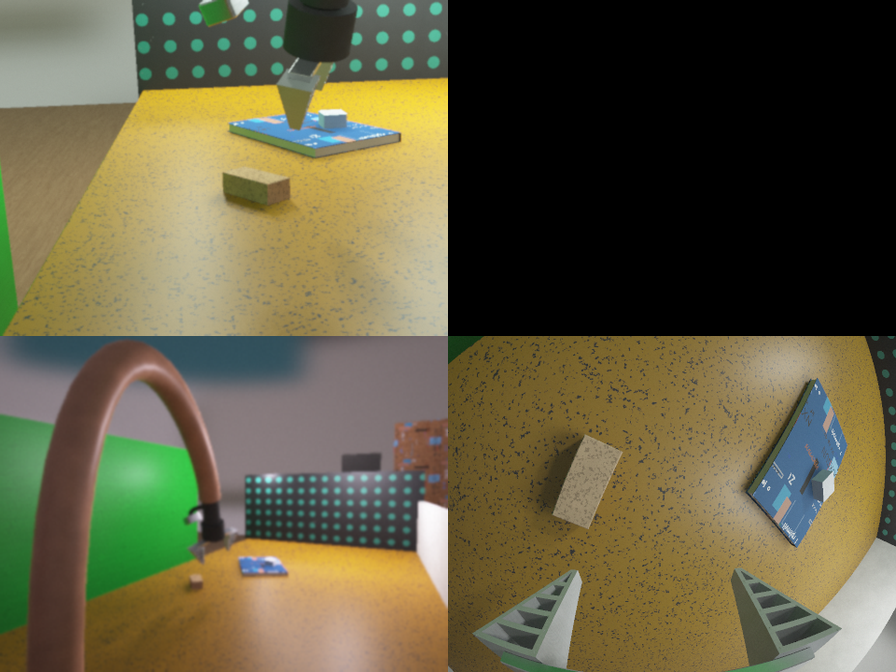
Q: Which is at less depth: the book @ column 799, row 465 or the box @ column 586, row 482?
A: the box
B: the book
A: A: the box
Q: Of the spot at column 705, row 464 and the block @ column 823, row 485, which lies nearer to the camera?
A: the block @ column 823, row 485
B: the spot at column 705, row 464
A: B: the spot at column 705, row 464
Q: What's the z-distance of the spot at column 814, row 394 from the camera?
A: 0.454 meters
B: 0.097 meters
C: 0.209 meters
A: C: 0.209 meters
